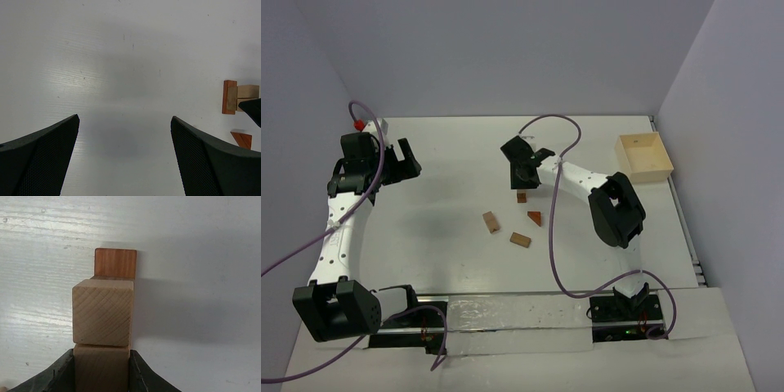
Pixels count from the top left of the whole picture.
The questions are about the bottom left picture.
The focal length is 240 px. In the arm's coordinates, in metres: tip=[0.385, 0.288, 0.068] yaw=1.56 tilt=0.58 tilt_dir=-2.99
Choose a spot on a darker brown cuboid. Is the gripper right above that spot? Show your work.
Darker brown cuboid: at (101, 371)
Where the gripper would land: (102, 355)
Offset right in the image ~ 0.002 m
Offset up in the image ~ 0.000 m
Image right, in the arm's axes = (cos(yaw), sin(yaw)) = (cos(1.56), sin(1.56)) = (0.011, 1.000)
Image up, in the arm's axes = (-sin(yaw), cos(yaw)) = (-1.000, 0.011)
Move = offset right * image right + offset up * image up = 0.002 * (0.011, 1.000) + 0.000 * (-1.000, 0.011) = (0.000, 0.002) m
New position = tip + move = (0.385, 0.288) + (0.000, 0.002) = (0.385, 0.290) m
Length of the move = sqrt(0.000**2 + 0.002**2) = 0.002 m
Lined up (within 0.02 m)? 0.002 < 0.02, so yes
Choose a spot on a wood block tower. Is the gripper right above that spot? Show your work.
Wood block tower: at (101, 311)
Where the gripper would land: (102, 355)
Offset right in the image ~ 0.003 m
Offset up in the image ~ 0.033 m
Image right, in the arm's axes = (cos(yaw), sin(yaw)) = (cos(1.56), sin(1.56)) = (0.011, 1.000)
Image up, in the arm's axes = (-sin(yaw), cos(yaw)) = (-1.000, 0.011)
Move = offset right * image right + offset up * image up = 0.003 * (0.011, 1.000) + 0.033 * (-1.000, 0.011) = (-0.033, 0.003) m
New position = tip + move = (0.385, 0.288) + (-0.033, 0.003) = (0.352, 0.291) m
Length of the move = sqrt((-0.033)**2 + 0.003**2) = 0.033 m
Lined up (within 0.02 m)? 0.033 >= 0.02, so no
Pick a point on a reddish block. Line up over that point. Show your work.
Reddish block: at (115, 263)
Where the gripper would land: (102, 355)
Offset right in the image ~ 0.004 m
Offset up in the image ~ 0.054 m
Image right, in the arm's axes = (cos(yaw), sin(yaw)) = (cos(1.56), sin(1.56)) = (0.011, 1.000)
Image up, in the arm's axes = (-sin(yaw), cos(yaw)) = (-1.000, 0.011)
Move = offset right * image right + offset up * image up = 0.004 * (0.011, 1.000) + 0.054 * (-1.000, 0.011) = (-0.054, 0.005) m
New position = tip + move = (0.385, 0.288) + (-0.054, 0.005) = (0.331, 0.293) m
Length of the move = sqrt((-0.054)**2 + 0.005**2) = 0.054 m
Lined up already (within 0.02 m)? 0.054 >= 0.02, so no
